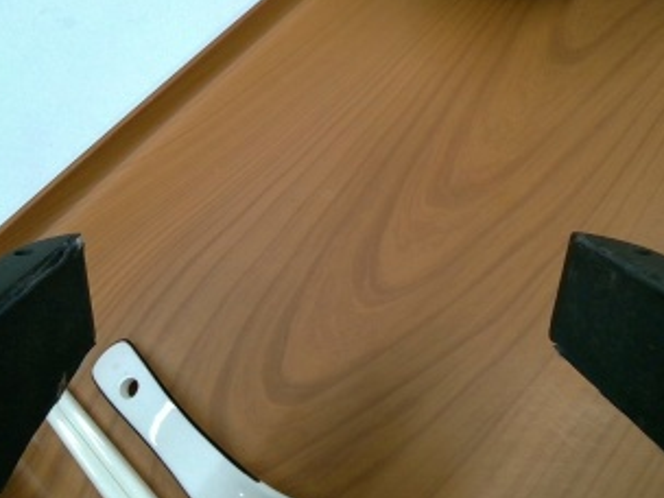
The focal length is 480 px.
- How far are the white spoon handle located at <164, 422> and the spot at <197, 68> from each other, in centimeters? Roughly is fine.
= 15
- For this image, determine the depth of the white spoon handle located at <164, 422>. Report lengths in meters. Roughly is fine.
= 0.14
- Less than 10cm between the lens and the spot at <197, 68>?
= nope
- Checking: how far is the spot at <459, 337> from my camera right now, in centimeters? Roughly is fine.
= 16
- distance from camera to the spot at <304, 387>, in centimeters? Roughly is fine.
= 15
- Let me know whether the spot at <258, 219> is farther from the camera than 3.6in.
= yep
